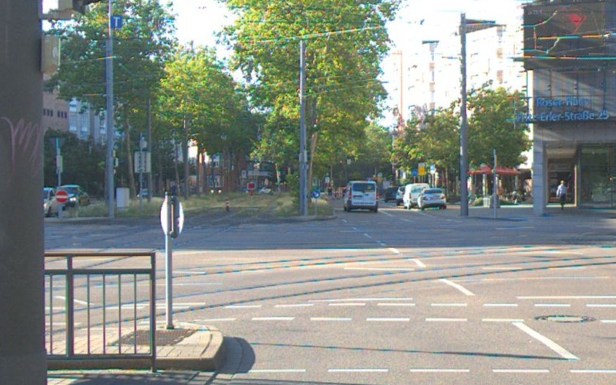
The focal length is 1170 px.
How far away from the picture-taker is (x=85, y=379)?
972cm

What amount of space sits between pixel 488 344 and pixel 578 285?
23.3 ft

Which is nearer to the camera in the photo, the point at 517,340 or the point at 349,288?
the point at 517,340

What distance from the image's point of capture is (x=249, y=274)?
2161cm

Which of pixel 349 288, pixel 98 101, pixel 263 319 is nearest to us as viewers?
pixel 263 319

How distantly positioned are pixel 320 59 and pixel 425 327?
181 feet

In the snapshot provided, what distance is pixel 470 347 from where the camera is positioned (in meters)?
11.4

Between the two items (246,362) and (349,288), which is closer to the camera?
(246,362)

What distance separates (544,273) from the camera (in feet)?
68.8

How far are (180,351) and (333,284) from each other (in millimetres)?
8964

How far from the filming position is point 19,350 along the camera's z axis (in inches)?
297

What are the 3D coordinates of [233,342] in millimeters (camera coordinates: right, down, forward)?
(-748, 1454, 12026)

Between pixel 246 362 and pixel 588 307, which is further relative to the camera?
pixel 588 307

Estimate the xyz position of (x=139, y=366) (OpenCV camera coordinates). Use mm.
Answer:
(-1435, 1418, 10216)

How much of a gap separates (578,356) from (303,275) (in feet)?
36.3

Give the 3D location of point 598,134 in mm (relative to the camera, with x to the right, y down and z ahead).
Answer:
(15730, -2992, 62401)

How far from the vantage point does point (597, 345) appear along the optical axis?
11526mm

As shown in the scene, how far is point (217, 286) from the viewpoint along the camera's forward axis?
1948 cm

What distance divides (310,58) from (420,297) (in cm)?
5992

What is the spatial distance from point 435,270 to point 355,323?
28.7 ft

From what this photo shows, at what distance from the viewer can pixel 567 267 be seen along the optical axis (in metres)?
22.9

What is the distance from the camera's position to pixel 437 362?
1046 centimetres

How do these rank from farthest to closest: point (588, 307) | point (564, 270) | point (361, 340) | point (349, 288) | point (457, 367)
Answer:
point (564, 270) > point (349, 288) > point (588, 307) > point (361, 340) > point (457, 367)
